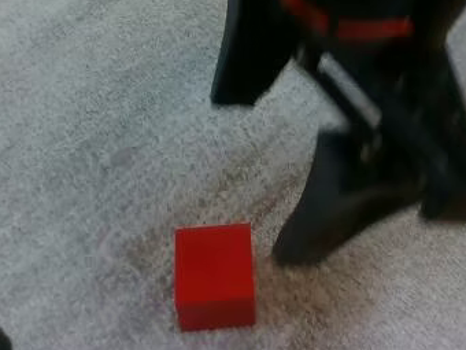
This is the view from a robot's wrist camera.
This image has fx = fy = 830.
camera range to the red cube (mm): 381
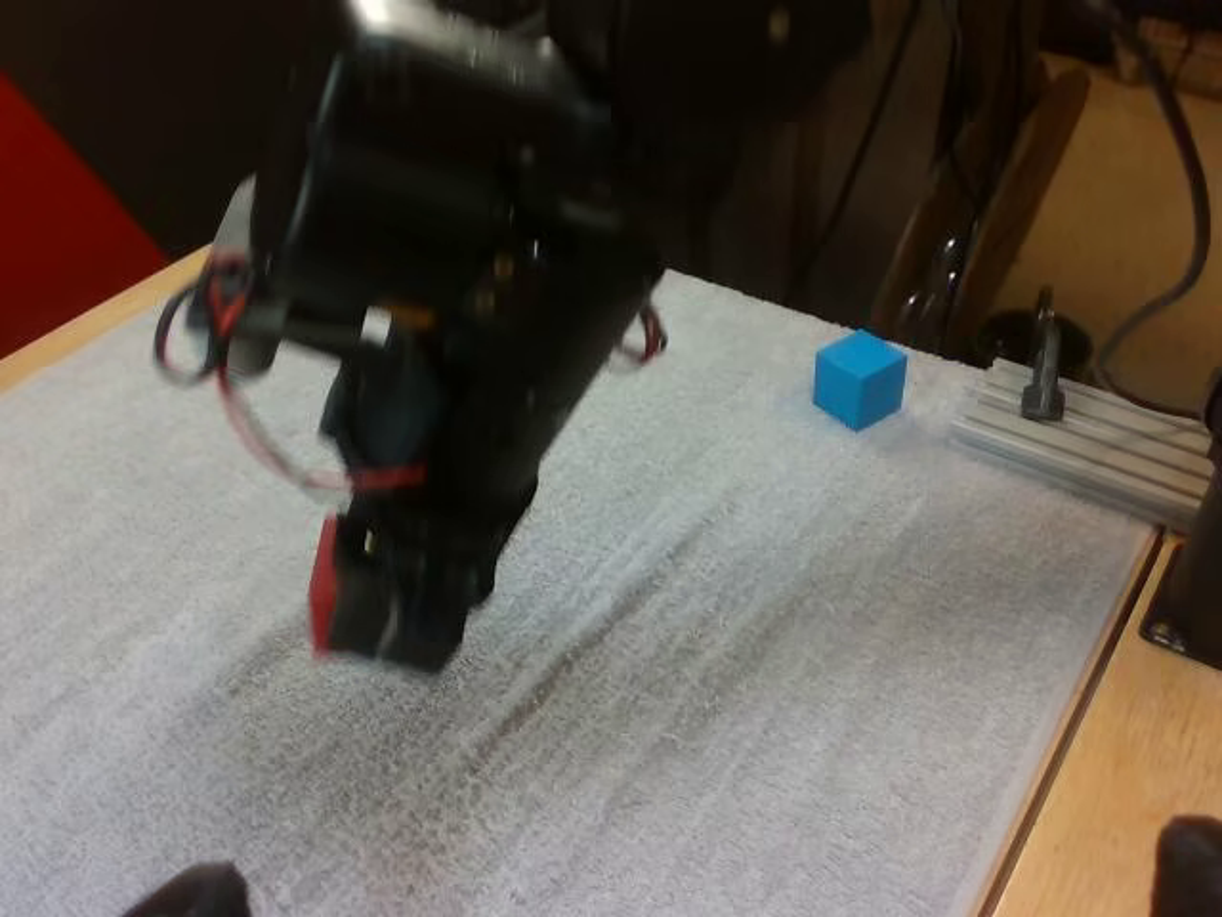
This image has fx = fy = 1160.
camera range to the blue cube (mm): 690
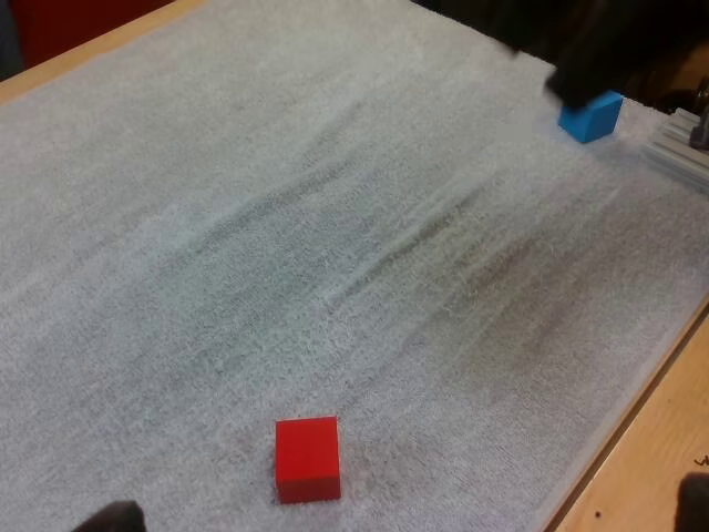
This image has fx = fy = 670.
camera range to the blue cube near 592,122 (mm): 658
